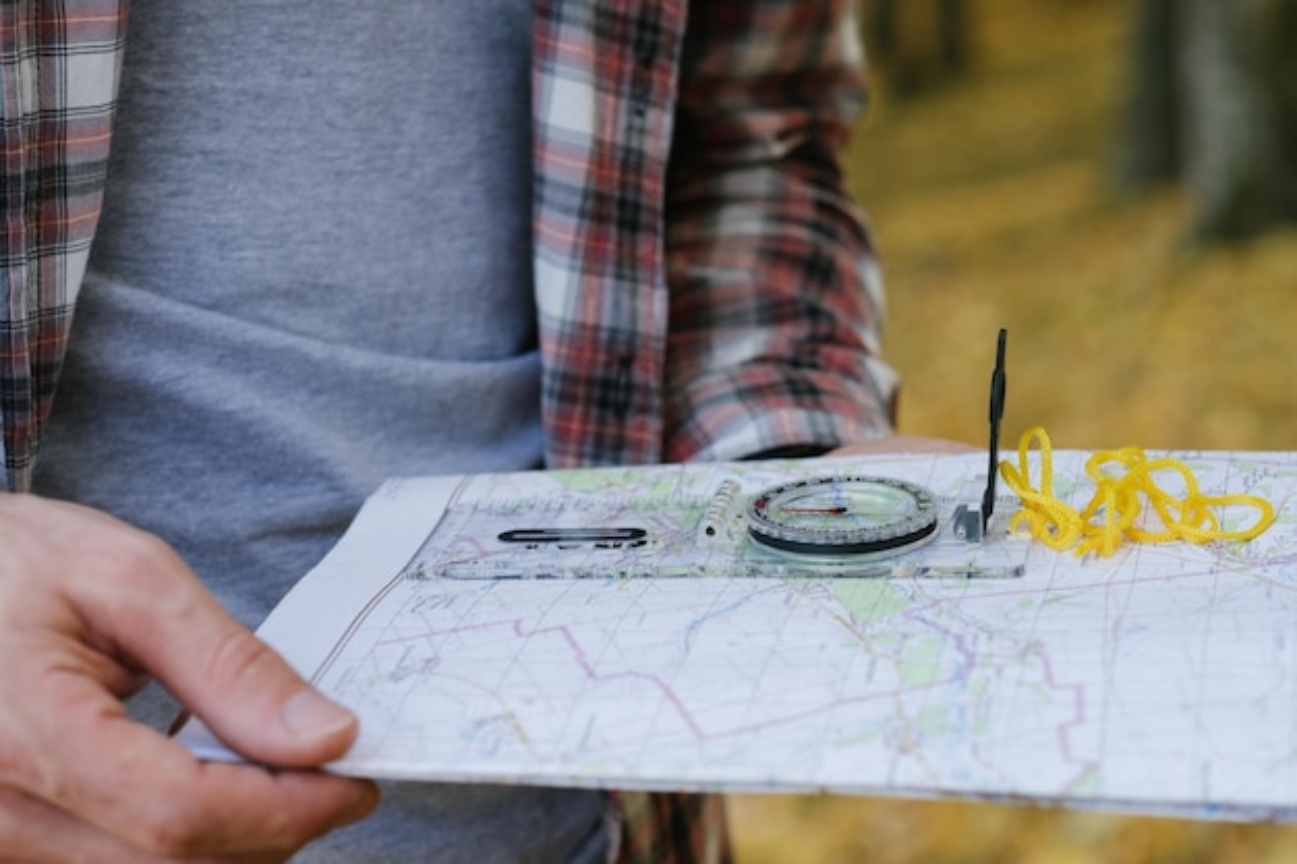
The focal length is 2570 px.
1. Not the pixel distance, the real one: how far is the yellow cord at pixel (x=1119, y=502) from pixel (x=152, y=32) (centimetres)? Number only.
23.7
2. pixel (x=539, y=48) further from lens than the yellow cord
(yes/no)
yes
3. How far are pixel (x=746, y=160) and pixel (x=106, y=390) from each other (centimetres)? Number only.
20.0
